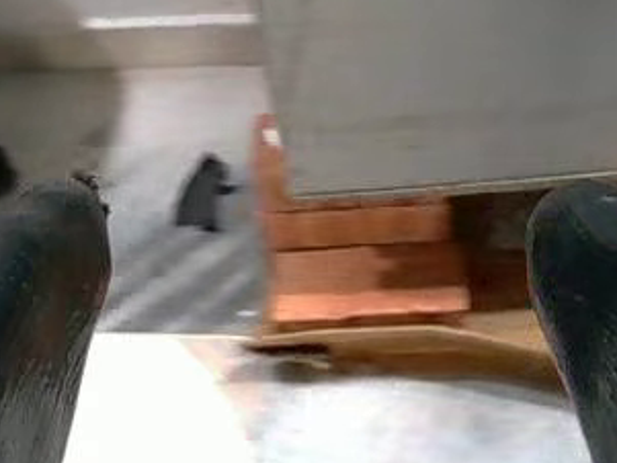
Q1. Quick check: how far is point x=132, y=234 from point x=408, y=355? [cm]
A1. 40.1 cm.

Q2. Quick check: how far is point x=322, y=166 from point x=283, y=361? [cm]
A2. 27.3 cm.

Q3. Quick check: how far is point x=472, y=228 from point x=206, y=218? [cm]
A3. 33.8 cm.

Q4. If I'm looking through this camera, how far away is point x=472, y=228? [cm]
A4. 101.6 cm.

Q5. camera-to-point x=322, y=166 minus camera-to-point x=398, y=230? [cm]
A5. -16.2 cm.

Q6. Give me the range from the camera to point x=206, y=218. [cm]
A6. 108.5 cm.

